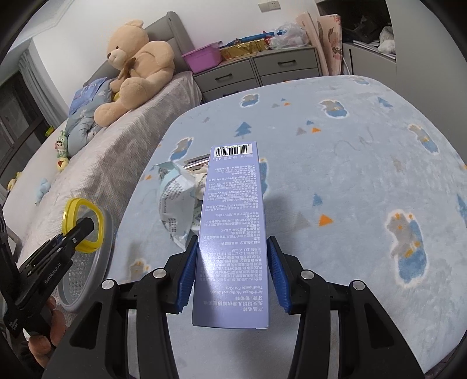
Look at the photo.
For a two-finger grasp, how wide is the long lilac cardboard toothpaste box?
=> 43 millimetres, roughly.
